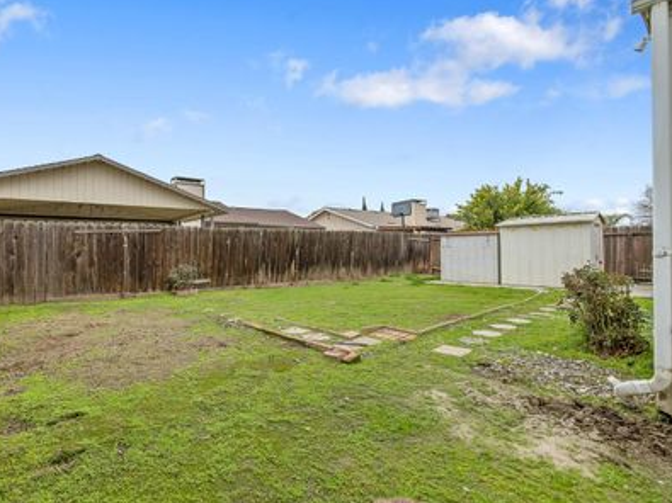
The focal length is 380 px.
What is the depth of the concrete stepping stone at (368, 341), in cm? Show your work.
Endpoints: (350, 341), (382, 341)
True size ≈ 38.7 cm
Size in pixels = 382 − 350 = 32 px
Depth = focal length × true size ÷ size in pixels = 380 × 38.7 ÷ 32 = 459.6 cm
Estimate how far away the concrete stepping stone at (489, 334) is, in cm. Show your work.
Endpoints: (471, 332), (502, 334)
True size ≈ 40.9 cm
Size in pixels = √((502 − 471)² + (334 − 332)²) = 31 px
Depth = focal length × true size ÷ size in pixels = 380 × 40.9 ÷ 31 = 501.4 cm
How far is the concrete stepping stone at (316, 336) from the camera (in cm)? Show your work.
Endpoints: (302, 335), (330, 337)
True size ≈ 35.9 cm
Size in pixels = √((330 − 302)² + (337 − 335)²) = 28 px
Depth = focal length × true size ÷ size in pixels = 380 × 35.9 ÷ 28 = 487.2 cm
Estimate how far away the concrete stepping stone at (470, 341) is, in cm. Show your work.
Endpoints: (459, 340), (484, 341)
True size ≈ 30.9 cm
Size in pixels = √((484 − 459)² + (341 − 340)²) = 25 px
Depth = focal length × true size ÷ size in pixels = 380 × 30.9 ÷ 25 = 469.7 cm
